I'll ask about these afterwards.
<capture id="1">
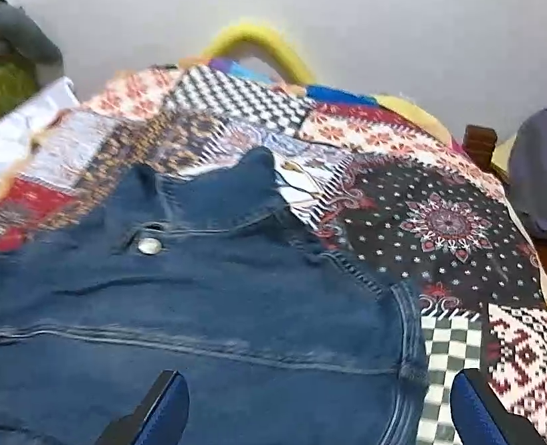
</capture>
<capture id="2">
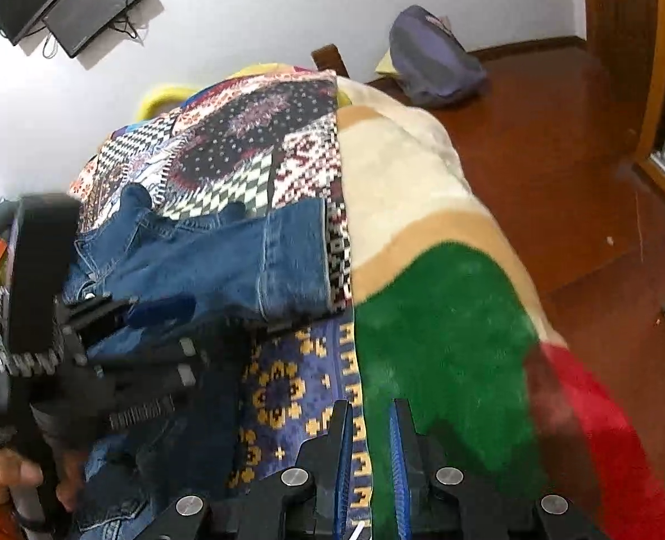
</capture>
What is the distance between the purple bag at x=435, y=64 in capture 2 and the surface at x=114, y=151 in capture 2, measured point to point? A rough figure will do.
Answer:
~115 cm
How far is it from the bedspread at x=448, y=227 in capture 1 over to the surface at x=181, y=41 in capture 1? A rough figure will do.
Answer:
~136 cm
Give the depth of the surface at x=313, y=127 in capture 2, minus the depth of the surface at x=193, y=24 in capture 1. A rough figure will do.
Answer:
-104 cm
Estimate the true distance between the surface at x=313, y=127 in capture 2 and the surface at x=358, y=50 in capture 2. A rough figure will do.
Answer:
~131 cm
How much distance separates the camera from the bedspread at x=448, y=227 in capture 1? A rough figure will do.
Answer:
~43 cm
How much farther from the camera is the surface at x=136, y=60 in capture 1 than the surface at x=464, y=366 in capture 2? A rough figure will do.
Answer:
139 cm
